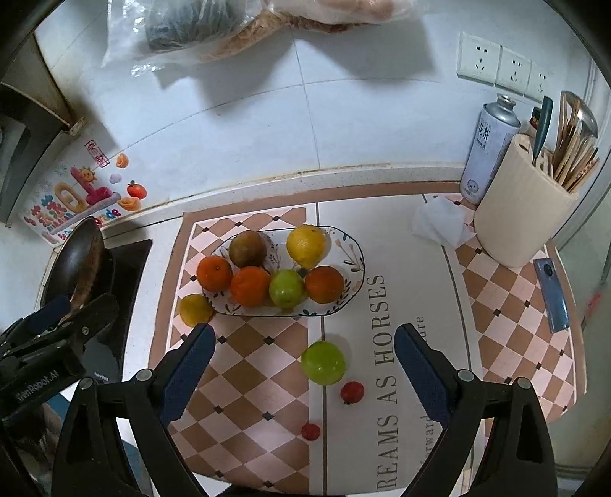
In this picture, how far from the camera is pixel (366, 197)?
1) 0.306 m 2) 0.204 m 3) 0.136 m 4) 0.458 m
4
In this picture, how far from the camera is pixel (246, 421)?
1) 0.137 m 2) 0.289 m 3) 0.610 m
2
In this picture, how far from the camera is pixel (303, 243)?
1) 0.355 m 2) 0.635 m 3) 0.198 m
1
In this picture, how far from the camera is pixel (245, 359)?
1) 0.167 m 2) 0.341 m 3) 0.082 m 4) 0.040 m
2
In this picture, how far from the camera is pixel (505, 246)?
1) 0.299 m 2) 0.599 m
1
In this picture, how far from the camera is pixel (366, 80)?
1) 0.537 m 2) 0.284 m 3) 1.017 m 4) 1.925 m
2
